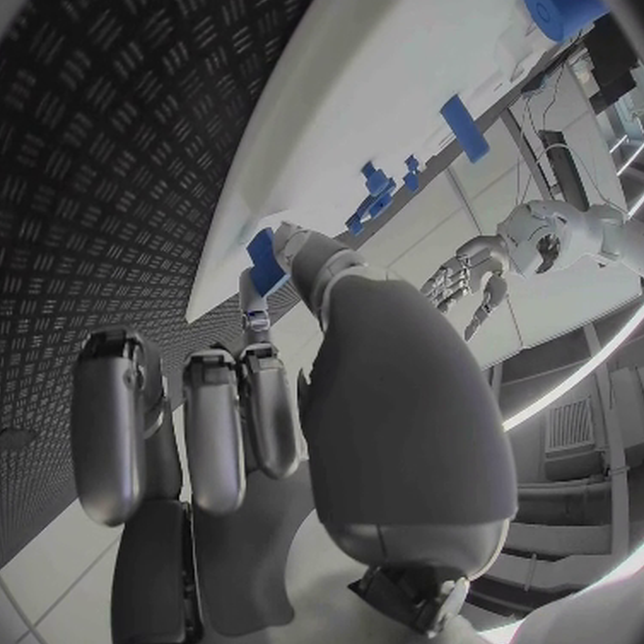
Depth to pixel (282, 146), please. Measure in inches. 2.9 inches
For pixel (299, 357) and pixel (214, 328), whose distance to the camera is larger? Pixel (299, 357)
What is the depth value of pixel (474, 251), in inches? 14.1 inches
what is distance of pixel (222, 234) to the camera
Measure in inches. 4.1 inches
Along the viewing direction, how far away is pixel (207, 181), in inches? 3.0 inches
